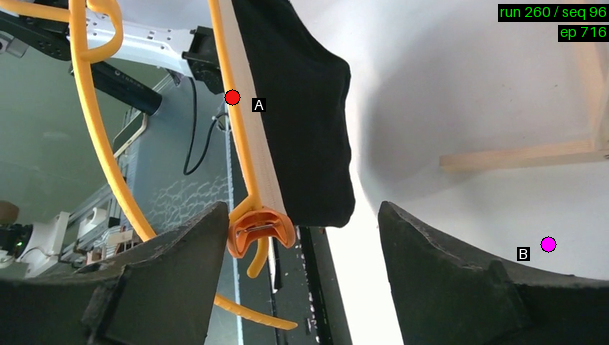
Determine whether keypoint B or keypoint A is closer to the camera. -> Keypoint A.
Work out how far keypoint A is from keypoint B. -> 29.1 cm.
